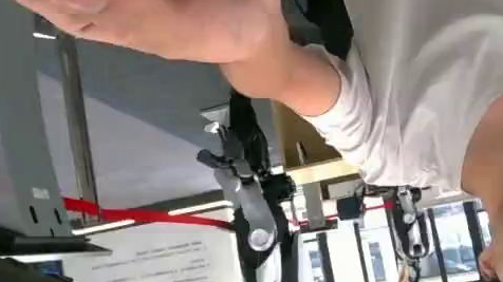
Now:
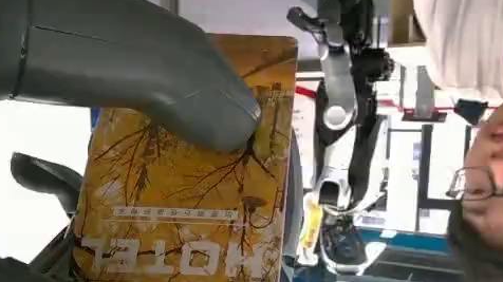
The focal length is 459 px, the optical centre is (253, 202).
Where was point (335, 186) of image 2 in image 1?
out of view
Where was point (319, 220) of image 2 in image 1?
out of view
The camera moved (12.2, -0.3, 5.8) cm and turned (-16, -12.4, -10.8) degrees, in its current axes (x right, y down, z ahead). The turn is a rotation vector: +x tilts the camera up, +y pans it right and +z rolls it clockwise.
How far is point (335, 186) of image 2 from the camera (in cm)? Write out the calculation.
Match in image 1: out of view, so can't triangulate
Depth by eye ~ 166.5 cm
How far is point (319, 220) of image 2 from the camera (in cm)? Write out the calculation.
Match in image 1: out of view, so can't triangulate
Depth by eye ~ 193.4 cm
